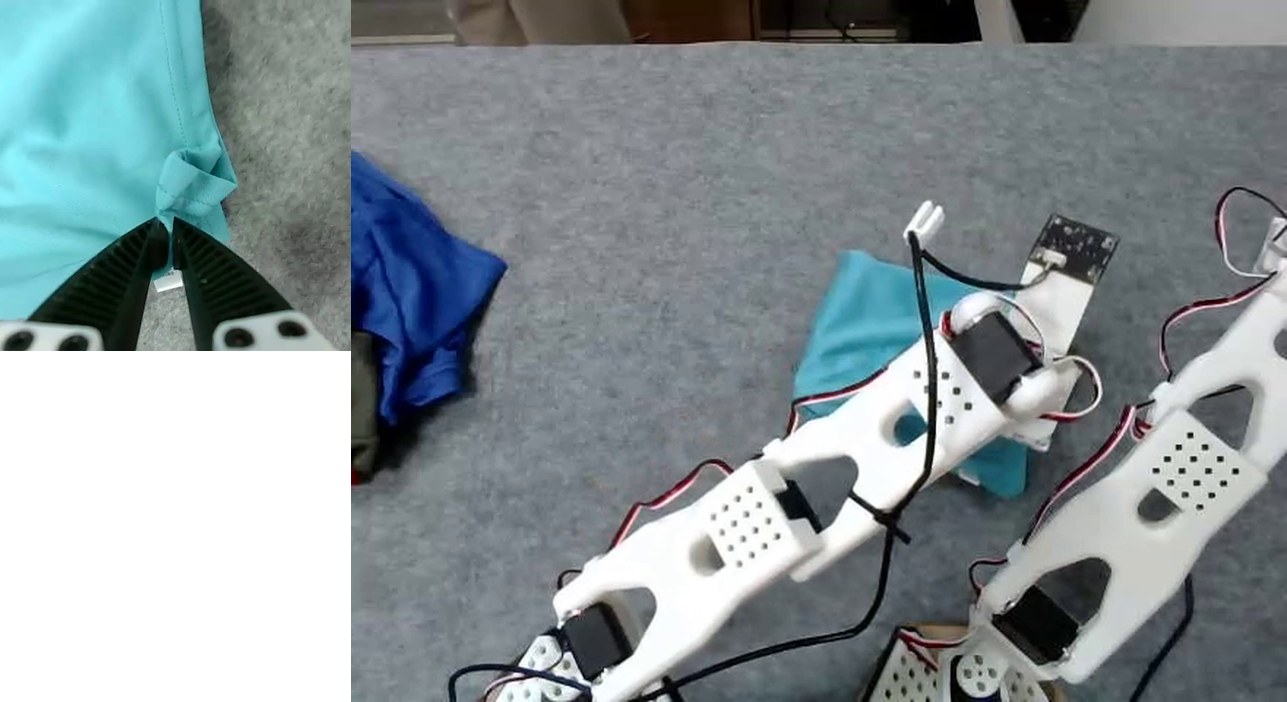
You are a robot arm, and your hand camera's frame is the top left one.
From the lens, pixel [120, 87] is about 18 centimetres away.
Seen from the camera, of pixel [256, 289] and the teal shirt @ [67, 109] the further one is the teal shirt @ [67, 109].
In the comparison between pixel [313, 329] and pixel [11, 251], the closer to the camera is pixel [313, 329].
